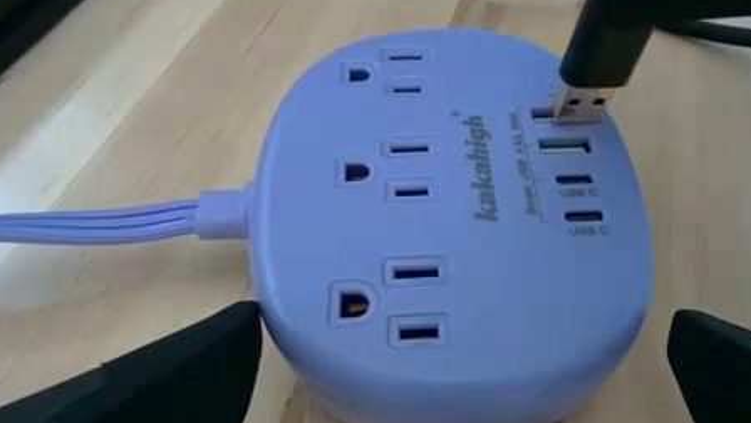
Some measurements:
Q: Moving sideways, through which edge could the USB plug @ (600, 42) leave the frame after the shorter trip: left or right?
[A] right [B] left
A: A
Q: Would it be wrong to deny that the USB plug @ (600, 42) is to the right of the lilac power hub @ (448, 247), from the camera's perspective?
[A] no [B] yes
A: B
